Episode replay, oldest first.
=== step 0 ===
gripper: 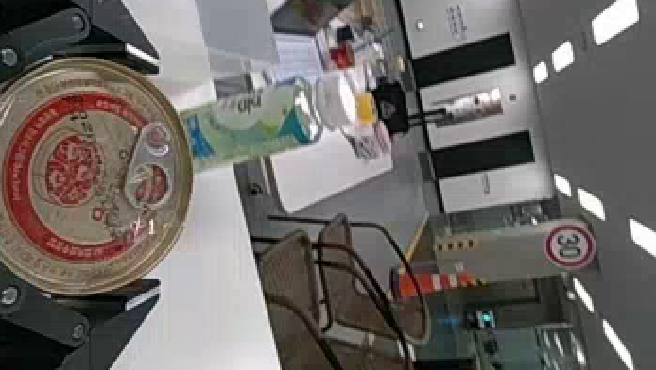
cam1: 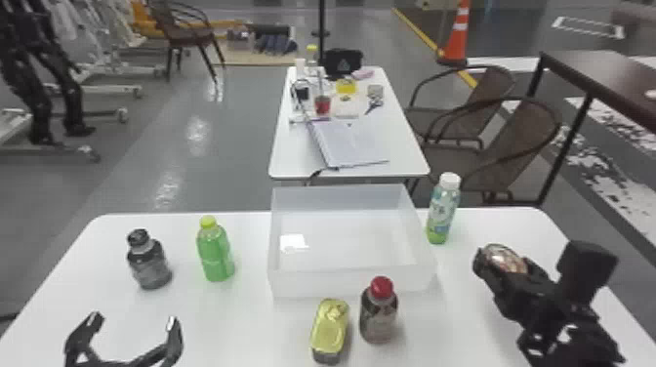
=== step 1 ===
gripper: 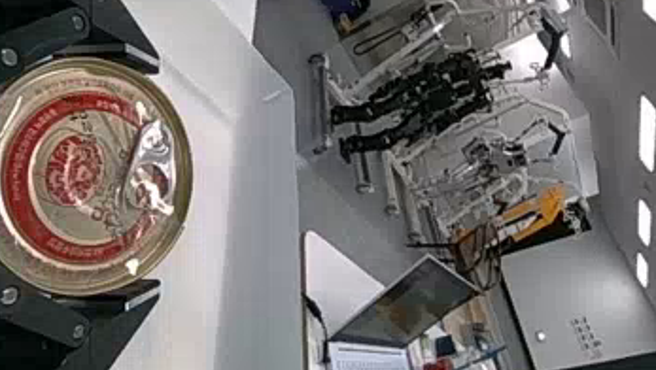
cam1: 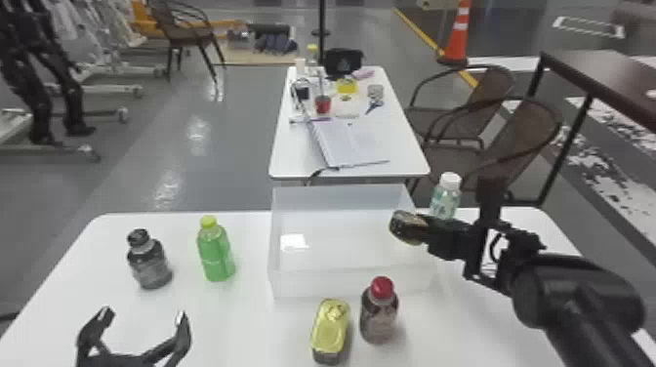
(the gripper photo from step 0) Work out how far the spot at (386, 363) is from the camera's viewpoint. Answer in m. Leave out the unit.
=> 1.39
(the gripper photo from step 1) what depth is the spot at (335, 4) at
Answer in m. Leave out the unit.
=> 4.49
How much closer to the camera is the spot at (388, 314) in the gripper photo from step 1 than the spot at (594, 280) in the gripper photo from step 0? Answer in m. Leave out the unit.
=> 5.67
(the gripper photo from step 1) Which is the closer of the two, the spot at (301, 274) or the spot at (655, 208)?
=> spot at (301, 274)
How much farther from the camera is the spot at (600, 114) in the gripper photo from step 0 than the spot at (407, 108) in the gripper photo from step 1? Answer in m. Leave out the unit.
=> 1.74
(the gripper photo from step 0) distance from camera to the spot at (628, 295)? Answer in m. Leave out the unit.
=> 5.11
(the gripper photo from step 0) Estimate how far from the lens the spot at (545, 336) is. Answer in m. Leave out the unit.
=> 7.90
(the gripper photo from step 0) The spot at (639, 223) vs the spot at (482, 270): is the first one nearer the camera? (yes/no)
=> Yes
